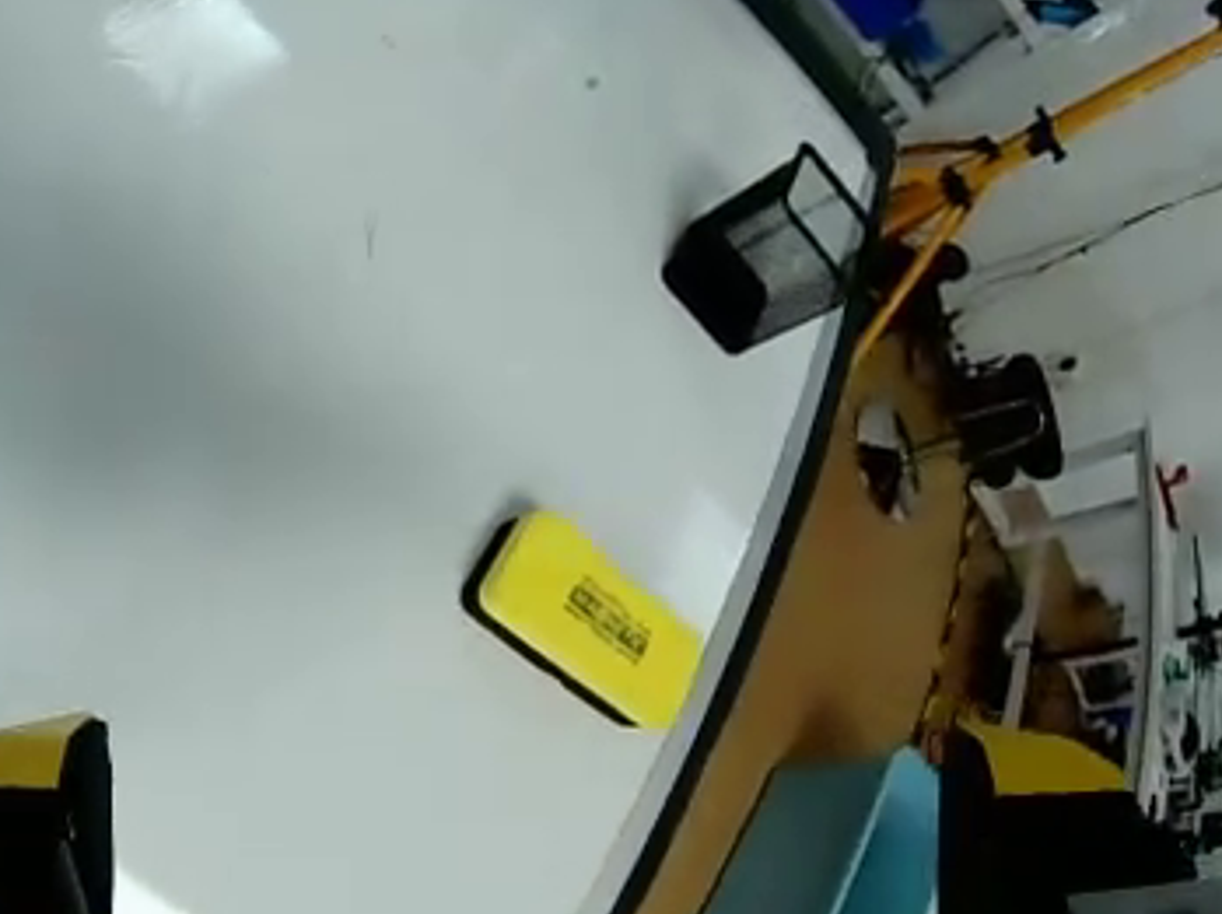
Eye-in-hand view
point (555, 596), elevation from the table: 0.03 m
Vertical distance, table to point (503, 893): 0.00 m
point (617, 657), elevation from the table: 0.03 m
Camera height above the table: 0.27 m
